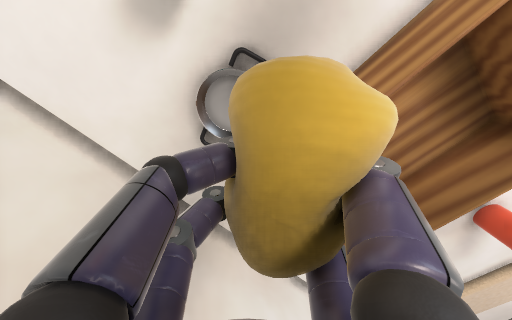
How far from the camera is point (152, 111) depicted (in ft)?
1.424

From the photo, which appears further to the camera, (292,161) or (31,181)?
(31,181)

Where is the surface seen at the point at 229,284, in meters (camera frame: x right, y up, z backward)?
(-0.071, -0.333, -0.516)

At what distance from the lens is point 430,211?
0.437 metres

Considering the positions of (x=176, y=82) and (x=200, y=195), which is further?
(x=200, y=195)

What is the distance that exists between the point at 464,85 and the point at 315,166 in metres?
0.596

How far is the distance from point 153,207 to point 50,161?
19.88 inches

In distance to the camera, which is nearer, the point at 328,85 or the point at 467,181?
the point at 328,85

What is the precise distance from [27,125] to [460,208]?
0.920 metres

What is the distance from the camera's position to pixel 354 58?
15.79 inches

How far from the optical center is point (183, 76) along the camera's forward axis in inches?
15.90

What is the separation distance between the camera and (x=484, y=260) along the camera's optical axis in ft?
2.405

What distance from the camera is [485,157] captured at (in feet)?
1.404

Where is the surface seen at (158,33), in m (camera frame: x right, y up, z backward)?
(-0.186, 0.241, -0.368)

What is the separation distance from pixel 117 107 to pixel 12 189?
219mm

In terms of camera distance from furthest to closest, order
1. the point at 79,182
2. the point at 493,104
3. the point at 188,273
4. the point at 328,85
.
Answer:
the point at 493,104 → the point at 79,182 → the point at 188,273 → the point at 328,85

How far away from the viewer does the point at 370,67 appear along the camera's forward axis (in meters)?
0.365

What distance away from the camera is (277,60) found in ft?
0.217

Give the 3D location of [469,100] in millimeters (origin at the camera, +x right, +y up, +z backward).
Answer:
(490, 136, -443)

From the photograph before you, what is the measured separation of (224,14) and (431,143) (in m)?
0.568

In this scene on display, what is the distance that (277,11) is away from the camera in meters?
0.360

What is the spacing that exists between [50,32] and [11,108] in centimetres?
18.5

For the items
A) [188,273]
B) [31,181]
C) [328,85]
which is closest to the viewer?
[328,85]
